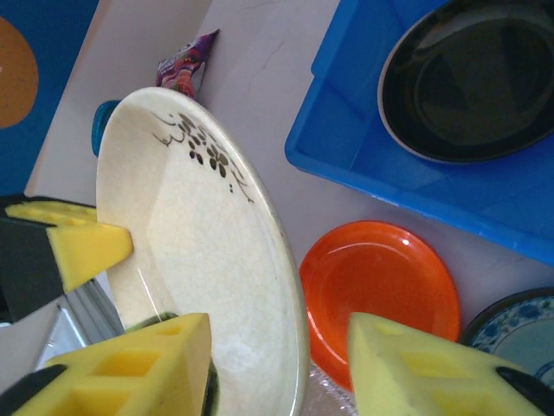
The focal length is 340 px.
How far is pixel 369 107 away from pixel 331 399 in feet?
0.92

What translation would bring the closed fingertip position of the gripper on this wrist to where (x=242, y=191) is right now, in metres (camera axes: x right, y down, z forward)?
(-0.012, -0.039, 0.023)

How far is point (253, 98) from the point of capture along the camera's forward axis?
1.516 feet

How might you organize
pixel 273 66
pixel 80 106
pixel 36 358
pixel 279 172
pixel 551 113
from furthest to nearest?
pixel 36 358 → pixel 80 106 → pixel 273 66 → pixel 279 172 → pixel 551 113

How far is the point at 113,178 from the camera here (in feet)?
0.58

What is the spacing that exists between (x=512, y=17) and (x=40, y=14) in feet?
1.88

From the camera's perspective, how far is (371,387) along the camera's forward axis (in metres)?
0.07

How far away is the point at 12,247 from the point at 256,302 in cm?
12.9

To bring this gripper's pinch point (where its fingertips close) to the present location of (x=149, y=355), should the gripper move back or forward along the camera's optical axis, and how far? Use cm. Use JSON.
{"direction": "back", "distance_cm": 2.3}

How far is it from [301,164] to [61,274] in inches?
7.00

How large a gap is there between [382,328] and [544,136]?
0.24 m

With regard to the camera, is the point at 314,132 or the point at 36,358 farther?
the point at 36,358

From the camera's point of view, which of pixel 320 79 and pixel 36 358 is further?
pixel 36 358

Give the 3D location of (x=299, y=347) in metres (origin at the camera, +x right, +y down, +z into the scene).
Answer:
(0.007, 0.037, 0.091)

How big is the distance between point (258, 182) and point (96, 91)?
58.7 centimetres

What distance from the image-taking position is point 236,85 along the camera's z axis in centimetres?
48.7

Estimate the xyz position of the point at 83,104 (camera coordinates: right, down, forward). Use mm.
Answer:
(-317, -171, 557)

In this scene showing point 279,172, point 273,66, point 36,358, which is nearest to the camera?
point 279,172

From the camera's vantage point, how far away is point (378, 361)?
0.07 m

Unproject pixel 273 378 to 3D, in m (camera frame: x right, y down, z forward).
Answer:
(-0.001, 0.061, 0.121)

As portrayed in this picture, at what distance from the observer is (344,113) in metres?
0.31

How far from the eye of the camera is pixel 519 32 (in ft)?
0.86

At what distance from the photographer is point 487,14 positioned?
27.7 cm

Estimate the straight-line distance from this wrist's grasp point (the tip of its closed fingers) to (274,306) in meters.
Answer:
0.03

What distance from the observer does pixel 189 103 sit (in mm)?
107

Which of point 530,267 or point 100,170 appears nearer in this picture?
point 100,170

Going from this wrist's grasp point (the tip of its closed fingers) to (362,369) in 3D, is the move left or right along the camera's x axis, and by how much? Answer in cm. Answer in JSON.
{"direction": "right", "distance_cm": 1.8}
